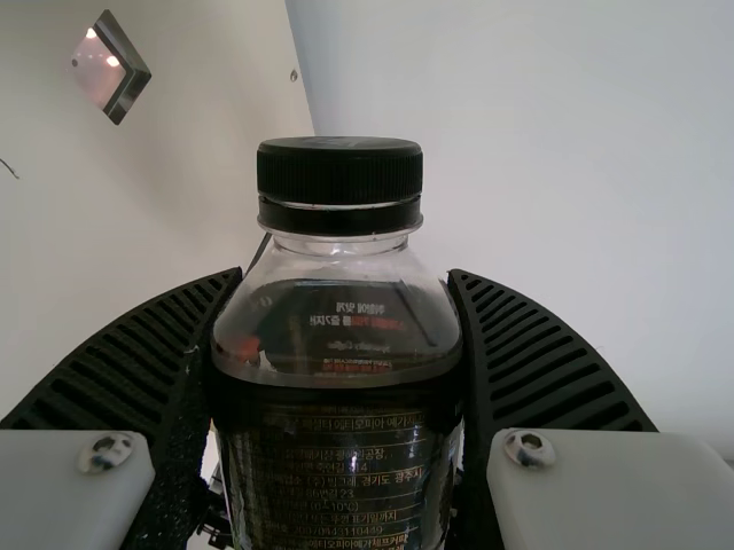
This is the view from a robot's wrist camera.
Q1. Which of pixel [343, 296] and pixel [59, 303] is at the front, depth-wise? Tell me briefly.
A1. Closer: pixel [343, 296]

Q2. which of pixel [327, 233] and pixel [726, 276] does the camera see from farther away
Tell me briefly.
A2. Pixel [726, 276] is further.

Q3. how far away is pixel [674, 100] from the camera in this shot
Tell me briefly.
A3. Roughly 0.495m from the viewpoint.

